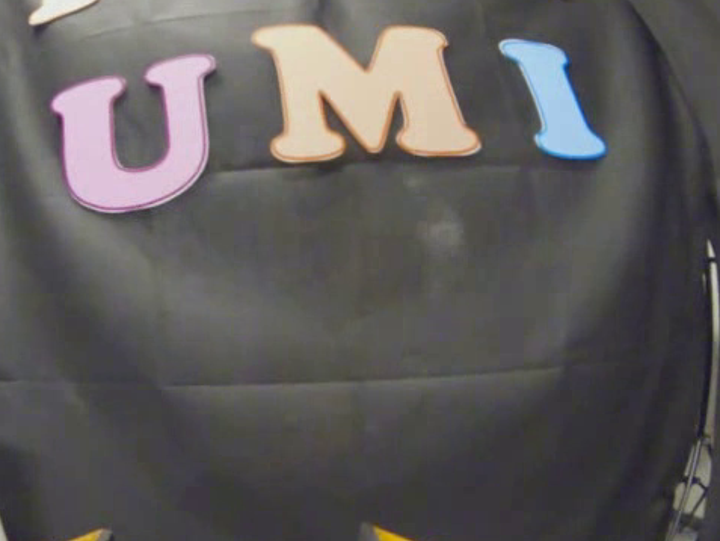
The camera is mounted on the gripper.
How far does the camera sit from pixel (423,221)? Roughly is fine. Measured from the camera, pixel (423,221) is 73 cm away.
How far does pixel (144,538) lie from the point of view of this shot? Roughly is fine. Pixel (144,538) appears at a camera distance of 62 cm.
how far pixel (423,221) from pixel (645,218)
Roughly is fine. Between pixel (423,221) and pixel (645,218), the distance is 42 cm.
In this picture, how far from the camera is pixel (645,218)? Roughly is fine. The estimated depth of pixel (645,218) from the camera is 78 cm.
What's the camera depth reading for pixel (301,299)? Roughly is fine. The photo places pixel (301,299) at a depth of 70 cm.
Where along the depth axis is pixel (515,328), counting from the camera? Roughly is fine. In camera coordinates, pixel (515,328) has a depth of 72 cm.
